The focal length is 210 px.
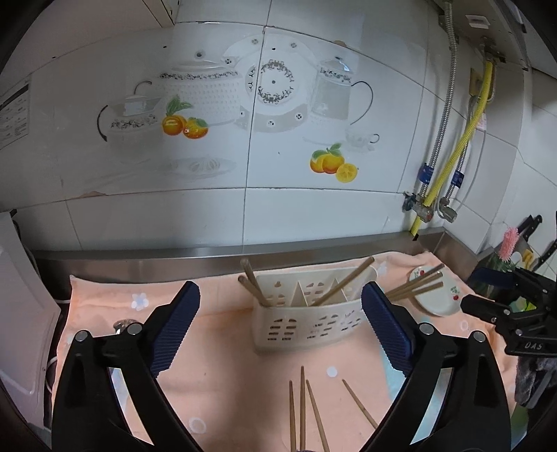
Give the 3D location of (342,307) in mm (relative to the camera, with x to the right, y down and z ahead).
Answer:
(83, 112, 263)

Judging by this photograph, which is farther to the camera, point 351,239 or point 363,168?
point 351,239

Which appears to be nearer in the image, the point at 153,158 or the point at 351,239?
the point at 153,158

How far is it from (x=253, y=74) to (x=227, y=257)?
0.287m

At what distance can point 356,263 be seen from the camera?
1.495ft

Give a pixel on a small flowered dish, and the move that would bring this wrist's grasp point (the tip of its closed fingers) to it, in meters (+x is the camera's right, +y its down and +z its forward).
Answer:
(438, 302), offset (0.419, 0.173, 0.295)

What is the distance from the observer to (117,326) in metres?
0.250

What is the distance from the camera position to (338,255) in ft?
1.424

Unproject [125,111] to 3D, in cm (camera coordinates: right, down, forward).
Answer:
(-20.9, -15.3, 20.2)

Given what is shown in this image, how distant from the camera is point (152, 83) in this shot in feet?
0.644

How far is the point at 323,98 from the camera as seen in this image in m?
0.278

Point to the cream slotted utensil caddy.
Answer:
[306, 327]

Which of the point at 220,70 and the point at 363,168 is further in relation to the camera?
the point at 363,168

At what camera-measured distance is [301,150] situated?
317 millimetres

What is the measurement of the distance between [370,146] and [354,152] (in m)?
0.037

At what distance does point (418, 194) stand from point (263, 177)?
354mm

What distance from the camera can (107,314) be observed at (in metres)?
0.286

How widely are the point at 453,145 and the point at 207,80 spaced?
1.899 feet

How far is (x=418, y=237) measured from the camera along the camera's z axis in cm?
51.3
